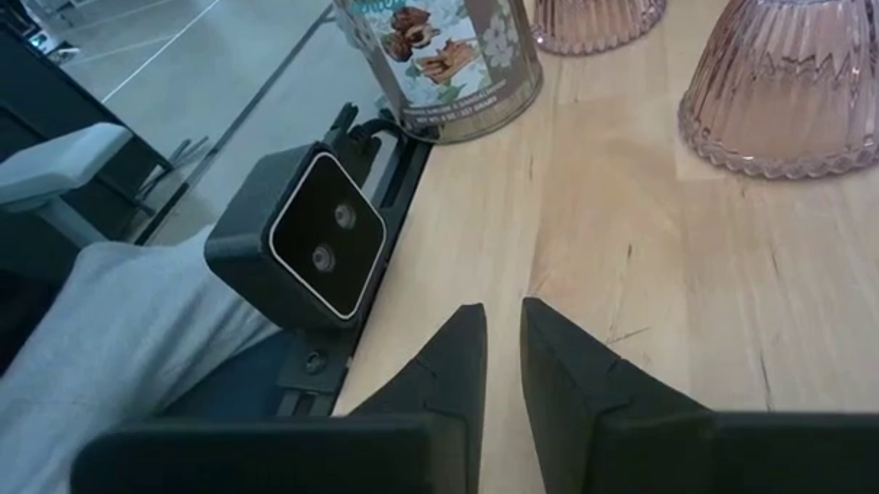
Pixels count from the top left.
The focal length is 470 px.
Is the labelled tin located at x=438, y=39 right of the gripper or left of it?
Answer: Left
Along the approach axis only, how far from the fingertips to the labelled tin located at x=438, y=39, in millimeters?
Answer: About 106 mm
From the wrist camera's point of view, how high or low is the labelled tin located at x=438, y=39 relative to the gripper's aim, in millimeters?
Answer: 63 mm up
